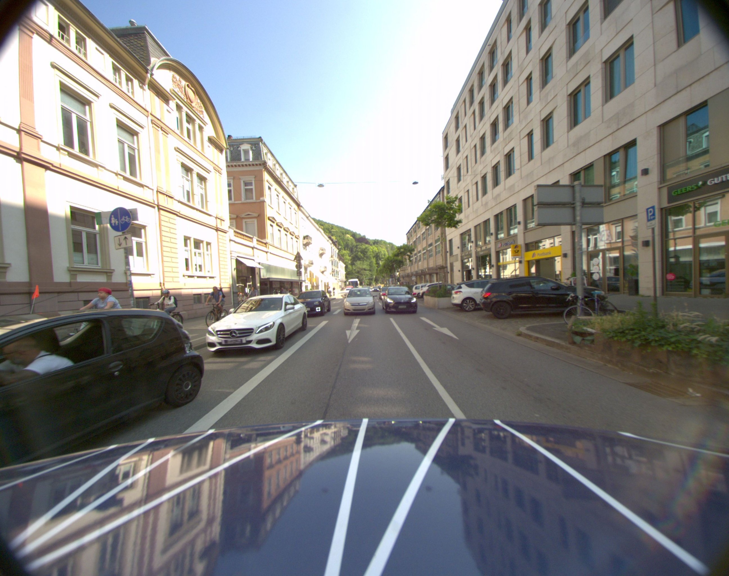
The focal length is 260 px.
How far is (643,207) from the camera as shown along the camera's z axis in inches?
474

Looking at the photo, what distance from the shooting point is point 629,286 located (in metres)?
12.7

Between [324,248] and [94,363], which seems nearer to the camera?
[94,363]

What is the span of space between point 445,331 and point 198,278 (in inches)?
584

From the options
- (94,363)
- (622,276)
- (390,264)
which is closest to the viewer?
(94,363)

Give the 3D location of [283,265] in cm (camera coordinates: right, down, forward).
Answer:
(-984, -305, 3042)

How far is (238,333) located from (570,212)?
9.40 metres

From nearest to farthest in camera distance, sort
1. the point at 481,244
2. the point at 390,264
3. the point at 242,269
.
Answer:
the point at 242,269, the point at 481,244, the point at 390,264

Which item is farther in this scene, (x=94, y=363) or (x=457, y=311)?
(x=457, y=311)

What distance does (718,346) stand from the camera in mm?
3521

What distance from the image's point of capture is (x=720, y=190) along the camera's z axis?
945cm

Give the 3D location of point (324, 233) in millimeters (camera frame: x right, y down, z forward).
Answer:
(-9784, -13655, 60938)

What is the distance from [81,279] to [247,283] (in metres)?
13.2

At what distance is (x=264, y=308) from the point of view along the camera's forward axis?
378 inches

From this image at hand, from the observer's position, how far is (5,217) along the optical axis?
7.38 metres

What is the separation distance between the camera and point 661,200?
37.2 ft

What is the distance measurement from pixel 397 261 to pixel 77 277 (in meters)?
40.6

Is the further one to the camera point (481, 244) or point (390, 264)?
point (390, 264)

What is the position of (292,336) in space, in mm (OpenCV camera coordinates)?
(-2646, 1634, 9213)

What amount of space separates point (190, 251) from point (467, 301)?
16.1m

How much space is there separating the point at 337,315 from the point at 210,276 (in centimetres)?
892

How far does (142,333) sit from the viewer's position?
3288mm

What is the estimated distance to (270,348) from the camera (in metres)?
6.32
